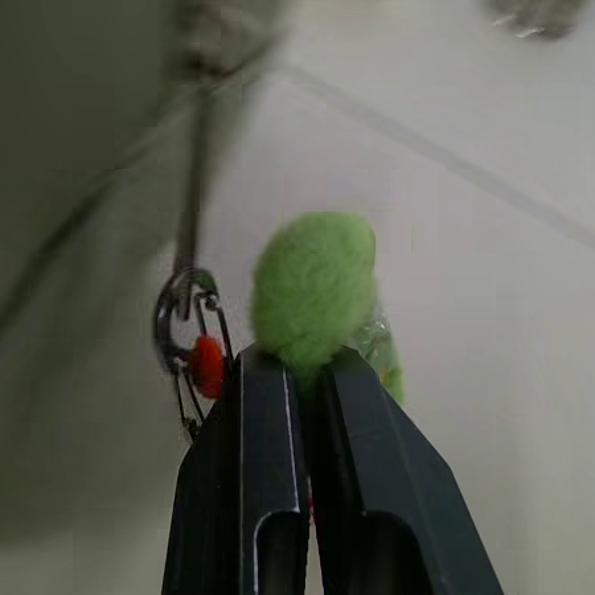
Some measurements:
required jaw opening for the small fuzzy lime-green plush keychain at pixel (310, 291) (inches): 0.8
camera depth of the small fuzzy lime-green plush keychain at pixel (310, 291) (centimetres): 8.4
